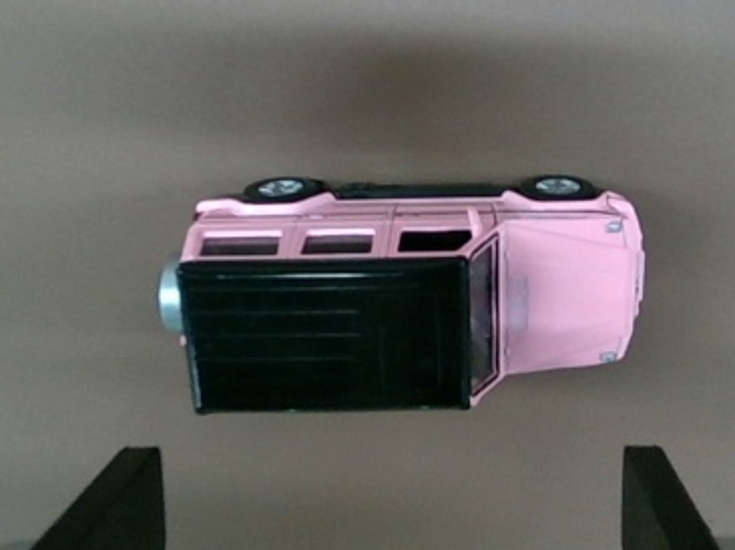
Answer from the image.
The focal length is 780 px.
Q1. Report the horizontal and vertical correction that brings the gripper in line with the jeep at pixel (559, 288).
A1. Right by 4.1 centimetres, then up by 2.5 centimetres

Q2. How far in the gripper's pointing direction does the jeep at pixel (559, 288) lie beyond the fingertips?
A2. 4.8 centimetres

